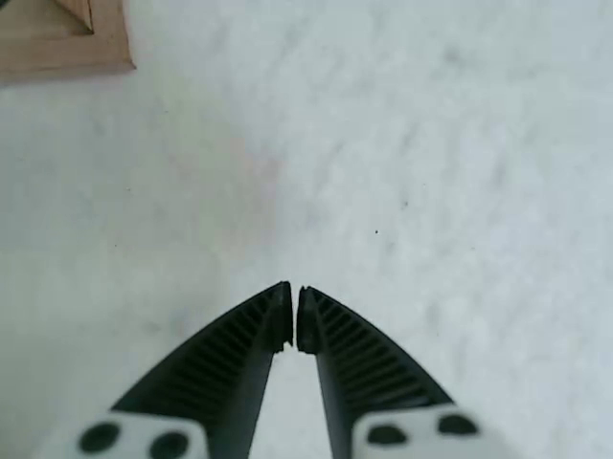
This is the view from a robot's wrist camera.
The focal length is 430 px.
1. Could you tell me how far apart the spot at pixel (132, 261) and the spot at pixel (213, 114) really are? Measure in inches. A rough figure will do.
Approx. 2 in.
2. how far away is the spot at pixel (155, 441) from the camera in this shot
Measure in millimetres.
Approx. 72 mm.
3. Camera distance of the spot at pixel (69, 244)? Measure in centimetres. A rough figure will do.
Approx. 15 cm.
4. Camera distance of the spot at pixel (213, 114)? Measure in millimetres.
Approx. 152 mm.
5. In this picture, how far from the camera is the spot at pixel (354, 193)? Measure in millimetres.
Approx. 160 mm.
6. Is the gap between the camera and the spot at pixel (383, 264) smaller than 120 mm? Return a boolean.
False
